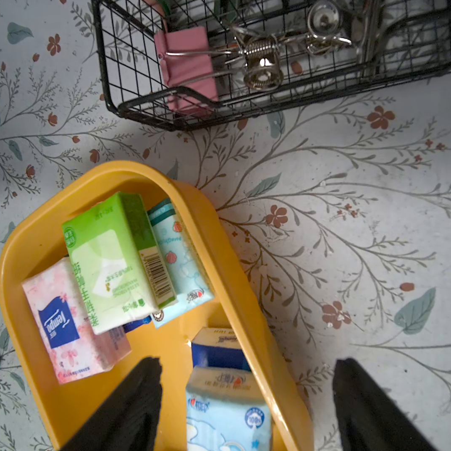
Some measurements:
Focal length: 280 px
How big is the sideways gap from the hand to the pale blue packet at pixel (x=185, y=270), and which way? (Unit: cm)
left by 4.7
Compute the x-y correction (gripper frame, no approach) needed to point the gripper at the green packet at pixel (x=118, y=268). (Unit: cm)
left by 8.4 / down by 2.1
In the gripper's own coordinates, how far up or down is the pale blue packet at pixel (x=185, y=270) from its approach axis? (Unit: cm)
down by 3.7
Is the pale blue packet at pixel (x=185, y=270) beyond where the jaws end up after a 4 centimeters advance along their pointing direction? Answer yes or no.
Yes.
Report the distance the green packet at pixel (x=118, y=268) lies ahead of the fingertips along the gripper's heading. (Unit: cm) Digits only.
8.1
